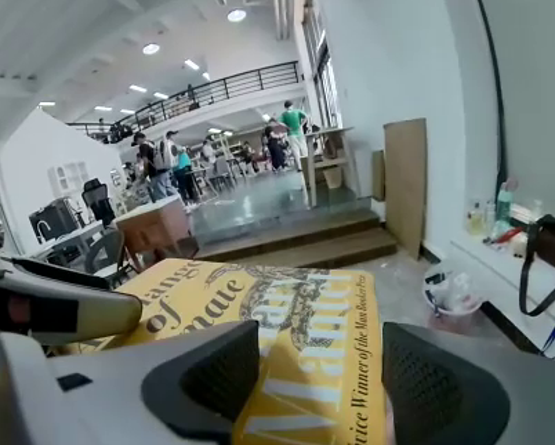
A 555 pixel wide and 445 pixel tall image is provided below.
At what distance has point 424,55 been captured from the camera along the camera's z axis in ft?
2.593

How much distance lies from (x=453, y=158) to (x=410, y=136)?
0.455 m

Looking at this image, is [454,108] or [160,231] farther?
[160,231]

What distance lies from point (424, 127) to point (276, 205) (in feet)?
6.454

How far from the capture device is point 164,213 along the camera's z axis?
188.4cm

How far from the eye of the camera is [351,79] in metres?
2.067

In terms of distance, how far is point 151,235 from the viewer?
191.9 cm

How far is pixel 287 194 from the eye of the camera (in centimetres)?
316.1

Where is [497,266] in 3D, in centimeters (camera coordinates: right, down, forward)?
(97.2, 20.2, 60.8)

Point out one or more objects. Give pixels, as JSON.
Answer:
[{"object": "book", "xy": [300, 342]}]

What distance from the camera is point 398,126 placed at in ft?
4.366

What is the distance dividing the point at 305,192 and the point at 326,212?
0.897m

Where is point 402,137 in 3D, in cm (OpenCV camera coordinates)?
(91.2, -64.8, 130.9)

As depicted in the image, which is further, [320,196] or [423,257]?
[320,196]

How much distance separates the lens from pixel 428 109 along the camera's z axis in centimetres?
92.7

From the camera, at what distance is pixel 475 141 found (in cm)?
69.2

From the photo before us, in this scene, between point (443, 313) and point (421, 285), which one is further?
point (421, 285)

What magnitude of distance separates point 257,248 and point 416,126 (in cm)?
163.0
